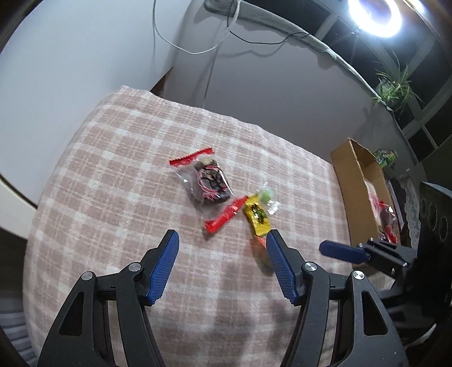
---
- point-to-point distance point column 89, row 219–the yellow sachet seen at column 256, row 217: 7.1 inches
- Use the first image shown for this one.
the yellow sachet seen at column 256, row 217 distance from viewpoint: 7.5 inches
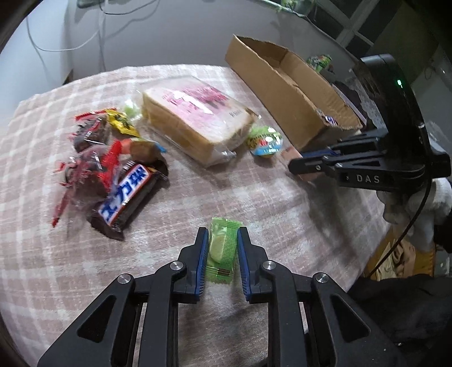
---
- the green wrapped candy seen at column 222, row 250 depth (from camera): 4.6 inches
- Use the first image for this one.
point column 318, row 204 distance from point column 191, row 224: 8.0 inches
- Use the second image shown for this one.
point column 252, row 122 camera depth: 6.8 inches
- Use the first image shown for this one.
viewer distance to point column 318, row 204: 9.8 inches
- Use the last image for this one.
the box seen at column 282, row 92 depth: 7.9 inches
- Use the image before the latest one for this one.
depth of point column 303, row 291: 2.5 inches
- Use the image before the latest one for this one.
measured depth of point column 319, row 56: 15.9 inches
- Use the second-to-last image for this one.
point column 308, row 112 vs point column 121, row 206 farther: point column 308, row 112
